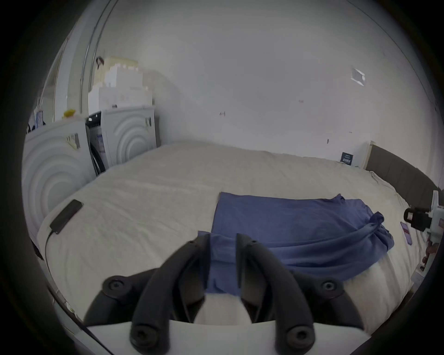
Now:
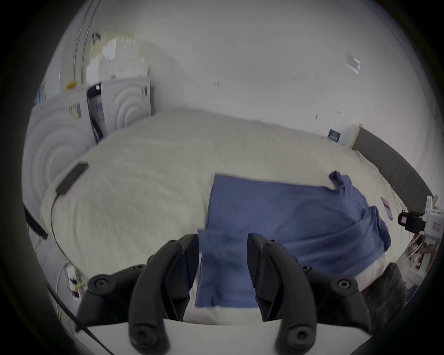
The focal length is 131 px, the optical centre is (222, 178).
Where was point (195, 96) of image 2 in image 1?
[200, 128]
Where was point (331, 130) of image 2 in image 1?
[343, 153]
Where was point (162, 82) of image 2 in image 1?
[167, 112]
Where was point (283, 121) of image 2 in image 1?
[293, 150]
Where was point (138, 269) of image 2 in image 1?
on the gripper
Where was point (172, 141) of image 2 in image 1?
[170, 184]
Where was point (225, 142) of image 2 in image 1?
[230, 186]
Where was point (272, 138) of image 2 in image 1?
[284, 175]
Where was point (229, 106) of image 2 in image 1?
[236, 137]
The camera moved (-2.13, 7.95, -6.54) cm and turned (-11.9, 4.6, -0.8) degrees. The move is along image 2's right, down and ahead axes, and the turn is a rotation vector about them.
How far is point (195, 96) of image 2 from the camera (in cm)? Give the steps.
In image 1: (200, 128)
Lens distortion: too large to triangulate
Estimated depth ≈ 102.5 cm
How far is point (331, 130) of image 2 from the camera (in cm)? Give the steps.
In image 1: (343, 153)
Lens distortion: too large to triangulate
Estimated depth ≈ 101.1 cm
